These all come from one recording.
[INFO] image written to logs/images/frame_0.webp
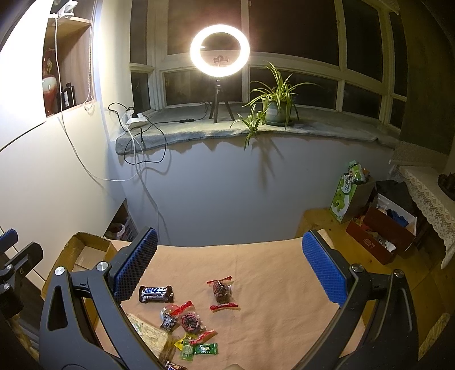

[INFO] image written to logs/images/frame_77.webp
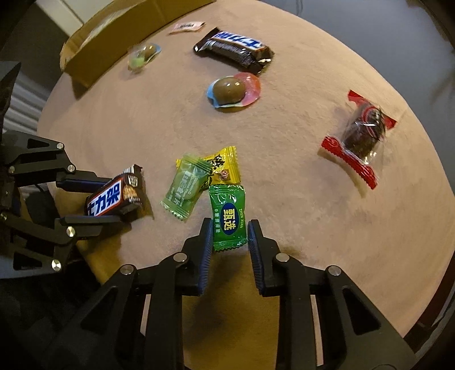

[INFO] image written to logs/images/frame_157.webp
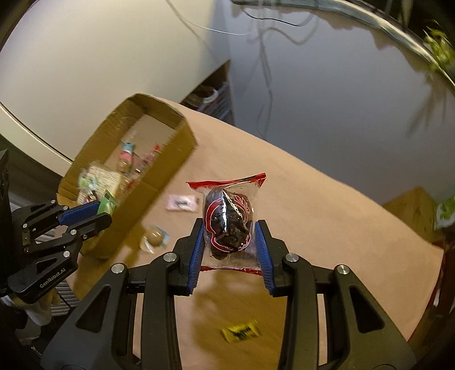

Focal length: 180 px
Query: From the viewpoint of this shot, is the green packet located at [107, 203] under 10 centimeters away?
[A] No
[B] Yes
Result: A
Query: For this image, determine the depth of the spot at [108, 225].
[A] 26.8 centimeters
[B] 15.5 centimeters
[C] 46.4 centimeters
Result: B
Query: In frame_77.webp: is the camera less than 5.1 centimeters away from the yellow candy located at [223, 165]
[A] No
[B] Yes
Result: A
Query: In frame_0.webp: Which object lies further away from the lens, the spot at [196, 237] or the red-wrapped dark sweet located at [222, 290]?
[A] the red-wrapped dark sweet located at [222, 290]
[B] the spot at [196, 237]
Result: B
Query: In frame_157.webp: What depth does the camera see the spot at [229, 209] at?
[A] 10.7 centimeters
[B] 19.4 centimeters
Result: A
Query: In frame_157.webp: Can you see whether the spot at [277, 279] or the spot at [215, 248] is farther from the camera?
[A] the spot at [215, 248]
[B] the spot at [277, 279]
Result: A
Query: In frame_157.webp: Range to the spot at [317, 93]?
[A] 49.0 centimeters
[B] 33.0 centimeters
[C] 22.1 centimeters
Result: A
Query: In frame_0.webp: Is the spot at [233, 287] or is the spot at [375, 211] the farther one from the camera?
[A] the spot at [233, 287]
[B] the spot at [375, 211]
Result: B
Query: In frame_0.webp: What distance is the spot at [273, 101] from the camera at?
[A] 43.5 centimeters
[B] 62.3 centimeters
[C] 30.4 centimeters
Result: B
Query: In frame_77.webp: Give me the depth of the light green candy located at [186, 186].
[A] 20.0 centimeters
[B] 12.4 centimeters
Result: B
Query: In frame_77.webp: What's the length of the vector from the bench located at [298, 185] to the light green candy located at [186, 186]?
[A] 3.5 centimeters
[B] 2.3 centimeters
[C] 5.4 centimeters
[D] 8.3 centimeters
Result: D
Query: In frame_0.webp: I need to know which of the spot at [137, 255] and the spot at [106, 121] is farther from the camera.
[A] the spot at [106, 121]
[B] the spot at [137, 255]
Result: A
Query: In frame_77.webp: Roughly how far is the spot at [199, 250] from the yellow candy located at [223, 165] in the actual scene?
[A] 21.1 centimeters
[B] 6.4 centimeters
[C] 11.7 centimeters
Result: B
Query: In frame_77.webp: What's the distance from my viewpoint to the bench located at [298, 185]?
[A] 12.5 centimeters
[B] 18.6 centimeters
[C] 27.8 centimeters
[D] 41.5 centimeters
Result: A
